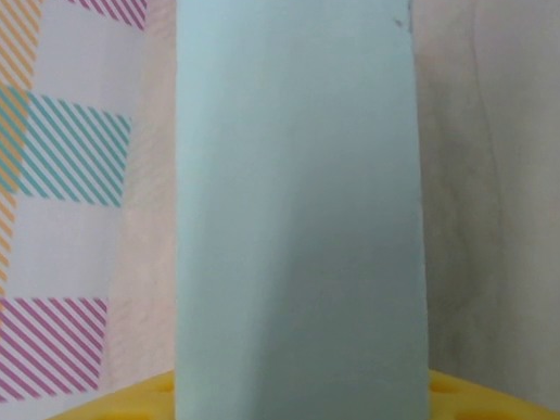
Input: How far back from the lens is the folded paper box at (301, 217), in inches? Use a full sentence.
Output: The folded paper box at (301, 217) appears at a camera distance of 2.5 inches.
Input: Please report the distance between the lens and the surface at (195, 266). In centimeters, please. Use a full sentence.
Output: Looking through the camera, the surface at (195, 266) is about 6.5 centimeters away.
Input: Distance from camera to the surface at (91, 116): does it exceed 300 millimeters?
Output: yep
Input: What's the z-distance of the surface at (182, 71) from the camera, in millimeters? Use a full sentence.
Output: The surface at (182, 71) has a depth from the camera of 70 millimeters.
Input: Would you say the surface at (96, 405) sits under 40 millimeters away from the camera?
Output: nope
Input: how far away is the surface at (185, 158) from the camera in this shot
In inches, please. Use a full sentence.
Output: The surface at (185, 158) sits 2.7 inches from the camera.
